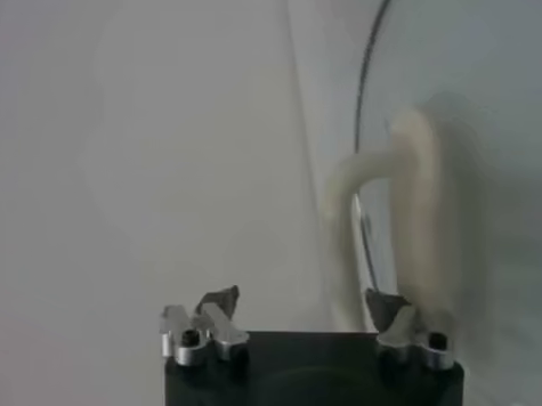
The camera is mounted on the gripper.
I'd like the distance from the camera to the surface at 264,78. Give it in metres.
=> Roughly 0.486 metres
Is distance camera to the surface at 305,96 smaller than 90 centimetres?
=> Yes
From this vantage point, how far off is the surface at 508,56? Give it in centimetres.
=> Roughly 13.3 centimetres
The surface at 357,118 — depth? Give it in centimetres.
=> Roughly 29.5 centimetres
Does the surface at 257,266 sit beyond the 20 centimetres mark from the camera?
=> Yes
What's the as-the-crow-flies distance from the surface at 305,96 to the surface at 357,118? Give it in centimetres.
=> Roughly 17.8 centimetres
